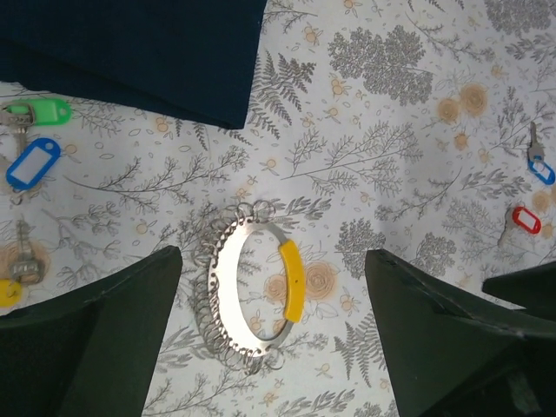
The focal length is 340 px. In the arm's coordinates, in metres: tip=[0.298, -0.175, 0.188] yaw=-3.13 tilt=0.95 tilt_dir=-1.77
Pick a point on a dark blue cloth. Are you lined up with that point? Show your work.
Dark blue cloth: at (131, 43)
Spot straight below the gripper: (221, 239)
Offset right in the picture ≈ -0.079 m
Offset up in the picture ≈ 0.165 m
Picture right, in the arm's axes = (cos(yaw), sin(yaw)) = (cos(-3.13), sin(-3.13)) = (-1.000, -0.012)
Picture up, in the arm's axes = (-sin(yaw), cos(yaw)) = (0.012, -1.000)
Move = offset right × picture right + offset up × picture up = -0.079 × (-1.000, -0.012) + 0.165 × (0.012, -1.000) = (0.081, -0.164) m
New position = tip + move = (0.298, -0.175) + (0.081, -0.164) = (0.379, -0.339) m
Length of the move = √(0.081² + (-0.164)²) = 0.183 m
Lined up (within 0.02 m)? 0.183 ≥ 0.02, so no
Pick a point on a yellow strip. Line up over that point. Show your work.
Yellow strip: at (291, 282)
Spot straight below the gripper: (221, 239)
Offset right in the picture ≈ 0.069 m
Offset up in the picture ≈ -0.043 m
Picture right, in the arm's axes = (cos(yaw), sin(yaw)) = (cos(-3.13), sin(-3.13)) = (-1.000, -0.012)
Picture up, in the arm's axes = (-sin(yaw), cos(yaw)) = (0.012, -1.000)
Move = offset right × picture right + offset up × picture up = 0.069 × (-1.000, -0.012) + (-0.043) × (0.012, -1.000) = (-0.070, 0.042) m
New position = tip + move = (0.298, -0.175) + (-0.070, 0.042) = (0.228, -0.133) m
Length of the move = √((-0.070)² + 0.042²) = 0.082 m
Lined up before the move (within 0.02 m)? 0.082 ≥ 0.02, so no
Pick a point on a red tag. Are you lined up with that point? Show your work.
Red tag: at (526, 220)
Spot straight below the gripper: (221, 239)
Offset right in the picture ≈ 0.377 m
Offset up in the picture ≈ 0.021 m
Picture right, in the arm's axes = (cos(yaw), sin(yaw)) = (cos(-3.13), sin(-3.13)) = (-1.000, -0.012)
Picture up, in the arm's axes = (-sin(yaw), cos(yaw)) = (0.012, -1.000)
Move = offset right × picture right + offset up × picture up = 0.377 × (-1.000, -0.012) + 0.021 × (0.012, -1.000) = (-0.377, -0.026) m
New position = tip + move = (0.298, -0.175) + (-0.377, -0.026) = (-0.079, -0.201) m
Length of the move = √((-0.377)² + (-0.026)²) = 0.378 m
Lined up (within 0.02 m)? 0.378 ≥ 0.02, so no
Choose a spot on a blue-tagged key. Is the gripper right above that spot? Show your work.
Blue-tagged key: at (30, 163)
Spot straight below the gripper: (221, 239)
Offset right in the picture ≈ -0.157 m
Offset up in the picture ≈ 0.064 m
Picture right, in the arm's axes = (cos(yaw), sin(yaw)) = (cos(-3.13), sin(-3.13)) = (-1.000, -0.012)
Picture up, in the arm's axes = (-sin(yaw), cos(yaw)) = (0.012, -1.000)
Move = offset right × picture right + offset up × picture up = -0.157 × (-1.000, -0.012) + 0.064 × (0.012, -1.000) = (0.158, -0.062) m
New position = tip + move = (0.298, -0.175) + (0.158, -0.062) = (0.456, -0.237) m
Length of the move = √(0.158² + (-0.062)²) = 0.170 m
Lined up (within 0.02 m)? 0.170 ≥ 0.02, so no
